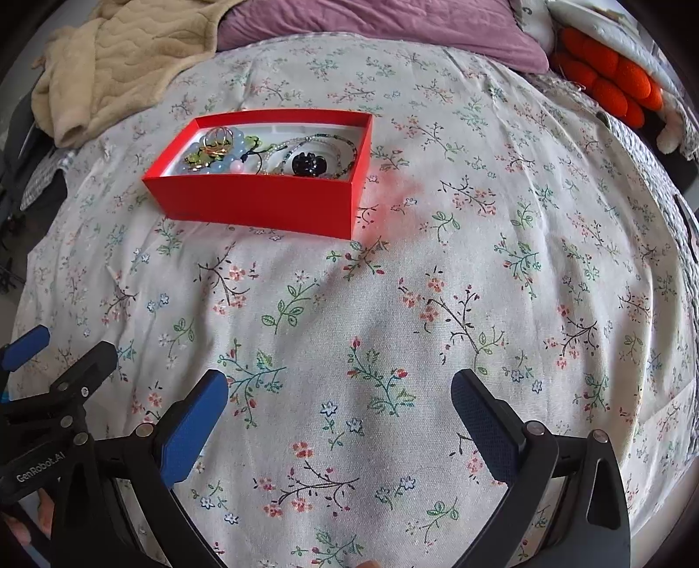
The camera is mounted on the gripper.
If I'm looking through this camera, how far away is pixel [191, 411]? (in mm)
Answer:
74mm
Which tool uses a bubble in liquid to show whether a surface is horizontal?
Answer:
A spirit level.
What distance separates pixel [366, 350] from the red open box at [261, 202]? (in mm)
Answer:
121mm
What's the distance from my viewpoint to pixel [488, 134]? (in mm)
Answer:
238mm
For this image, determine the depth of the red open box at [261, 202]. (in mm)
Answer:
173mm
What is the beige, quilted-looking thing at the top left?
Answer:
It is a soft, folded blanket or similar piece of fabric.
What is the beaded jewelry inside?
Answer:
A red open box.
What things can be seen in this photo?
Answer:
There is an open box of jewelry, a floral bedspread, a beige blanket, a purple pillow or cushion, an orange plush-looking object and gripper jaws.
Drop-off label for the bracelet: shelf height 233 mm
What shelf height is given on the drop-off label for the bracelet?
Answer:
The shelf height given is 233 mm.
